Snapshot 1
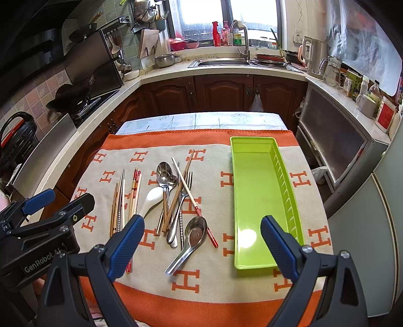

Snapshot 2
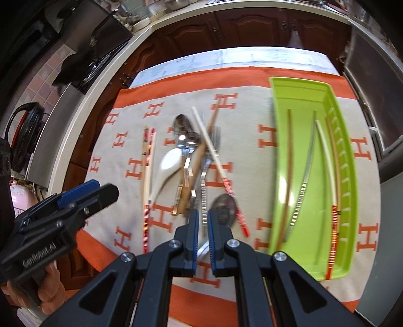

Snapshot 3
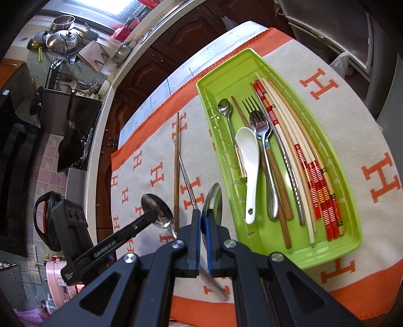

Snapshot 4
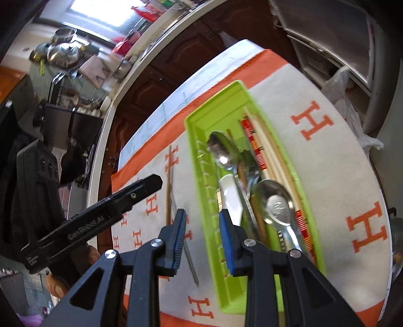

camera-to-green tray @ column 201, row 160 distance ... 220 millimeters
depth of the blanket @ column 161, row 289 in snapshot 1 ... 194 millimeters
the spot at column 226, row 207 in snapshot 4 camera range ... 193 millimeters
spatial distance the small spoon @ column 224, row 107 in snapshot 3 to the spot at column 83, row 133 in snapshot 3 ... 992 millimeters
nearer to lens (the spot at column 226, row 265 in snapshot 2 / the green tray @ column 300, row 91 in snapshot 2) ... the spot at column 226, row 265 in snapshot 2
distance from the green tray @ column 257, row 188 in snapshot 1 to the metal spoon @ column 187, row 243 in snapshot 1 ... 174 millimeters
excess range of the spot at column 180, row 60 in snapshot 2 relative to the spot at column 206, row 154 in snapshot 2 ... 151 millimeters
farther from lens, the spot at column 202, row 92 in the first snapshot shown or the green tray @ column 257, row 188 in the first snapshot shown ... the spot at column 202, row 92 in the first snapshot shown
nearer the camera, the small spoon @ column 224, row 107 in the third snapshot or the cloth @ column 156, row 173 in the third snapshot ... the small spoon
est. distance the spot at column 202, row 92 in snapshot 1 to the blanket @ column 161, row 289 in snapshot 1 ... 943 millimeters
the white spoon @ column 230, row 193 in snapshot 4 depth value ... 194 millimeters
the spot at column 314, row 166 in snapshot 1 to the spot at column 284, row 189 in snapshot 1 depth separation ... 479 millimeters
